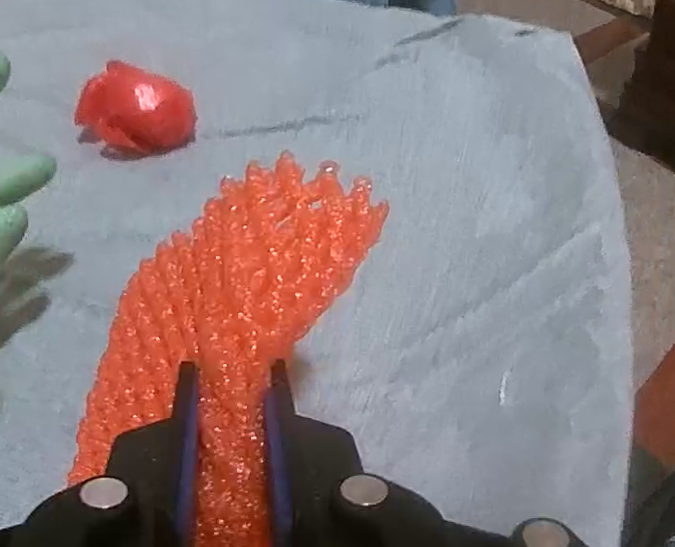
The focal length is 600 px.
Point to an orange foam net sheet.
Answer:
(231, 265)

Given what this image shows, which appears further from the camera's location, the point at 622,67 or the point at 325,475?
the point at 622,67

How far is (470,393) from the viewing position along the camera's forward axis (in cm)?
21.0

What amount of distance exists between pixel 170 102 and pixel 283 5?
0.689 feet

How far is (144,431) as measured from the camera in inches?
3.76

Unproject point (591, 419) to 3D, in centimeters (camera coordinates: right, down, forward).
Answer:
(8.8, 5.0, 18.5)

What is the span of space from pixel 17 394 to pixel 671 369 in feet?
2.940

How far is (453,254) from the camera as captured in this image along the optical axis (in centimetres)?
26.3

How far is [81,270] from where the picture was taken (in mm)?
256

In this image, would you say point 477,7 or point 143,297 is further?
point 477,7

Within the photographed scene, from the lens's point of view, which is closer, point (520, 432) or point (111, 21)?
point (520, 432)

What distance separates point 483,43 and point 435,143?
13.2cm

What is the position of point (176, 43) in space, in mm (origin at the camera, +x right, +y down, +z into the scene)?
(-118, -174, 412)

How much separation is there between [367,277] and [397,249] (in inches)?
0.84

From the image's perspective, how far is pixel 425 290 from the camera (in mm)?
250

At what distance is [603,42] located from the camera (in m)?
1.577

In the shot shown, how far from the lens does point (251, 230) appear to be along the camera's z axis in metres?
0.155

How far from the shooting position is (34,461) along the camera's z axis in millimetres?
190
